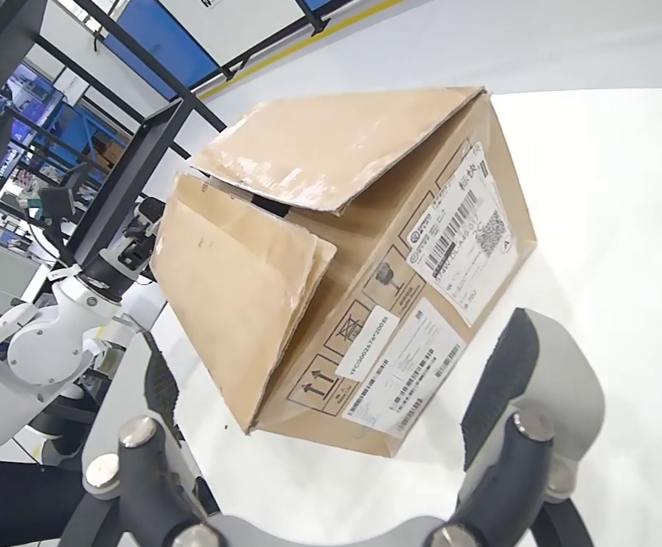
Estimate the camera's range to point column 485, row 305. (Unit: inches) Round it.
11
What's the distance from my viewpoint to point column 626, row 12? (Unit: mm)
1095
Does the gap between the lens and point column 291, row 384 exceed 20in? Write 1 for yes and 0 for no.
0
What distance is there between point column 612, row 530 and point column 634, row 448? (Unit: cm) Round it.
5
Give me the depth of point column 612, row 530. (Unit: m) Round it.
0.18
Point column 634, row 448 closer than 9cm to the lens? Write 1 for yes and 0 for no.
0
